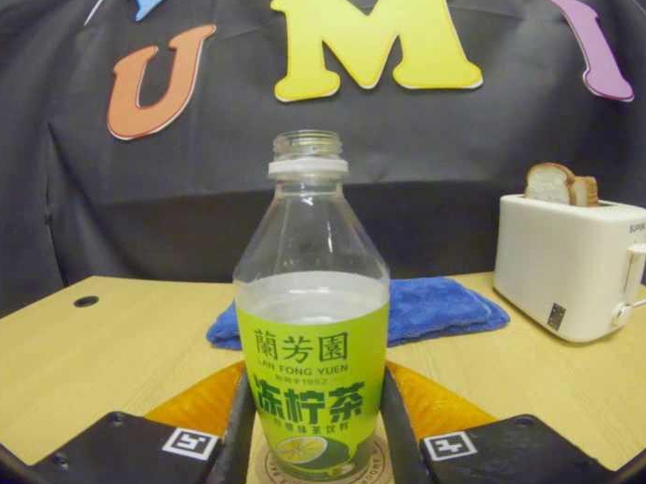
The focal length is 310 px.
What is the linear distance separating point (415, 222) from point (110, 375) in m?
0.49

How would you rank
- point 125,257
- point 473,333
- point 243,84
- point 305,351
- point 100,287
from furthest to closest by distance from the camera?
point 125,257 > point 100,287 > point 243,84 > point 473,333 > point 305,351

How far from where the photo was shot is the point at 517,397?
18.2 cm

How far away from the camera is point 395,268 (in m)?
0.49

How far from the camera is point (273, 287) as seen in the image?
0.10 m

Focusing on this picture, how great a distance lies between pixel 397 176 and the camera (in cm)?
43.0

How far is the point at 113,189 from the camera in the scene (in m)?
0.57

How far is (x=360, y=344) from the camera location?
0.10 metres

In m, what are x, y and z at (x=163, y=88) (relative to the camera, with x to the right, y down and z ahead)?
(-0.358, -0.384, 0.511)

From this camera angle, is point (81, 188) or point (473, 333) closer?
point (473, 333)

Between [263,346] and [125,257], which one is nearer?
[263,346]

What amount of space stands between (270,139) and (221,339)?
0.36 m

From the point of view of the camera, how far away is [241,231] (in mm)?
522

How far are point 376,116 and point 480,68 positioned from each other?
205 millimetres

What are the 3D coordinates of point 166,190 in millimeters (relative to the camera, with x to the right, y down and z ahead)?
(-316, -115, 536)

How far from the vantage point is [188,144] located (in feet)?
1.67

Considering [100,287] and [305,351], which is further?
[100,287]

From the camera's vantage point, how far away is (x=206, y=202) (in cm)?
52.1

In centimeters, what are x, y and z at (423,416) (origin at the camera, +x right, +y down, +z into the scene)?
(3.5, 7.0, 8.4)

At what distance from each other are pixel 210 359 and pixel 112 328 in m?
0.20

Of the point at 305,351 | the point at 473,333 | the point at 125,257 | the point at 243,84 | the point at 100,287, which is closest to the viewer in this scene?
the point at 305,351

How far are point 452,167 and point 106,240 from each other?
0.78 metres

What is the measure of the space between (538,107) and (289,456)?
55.5 cm
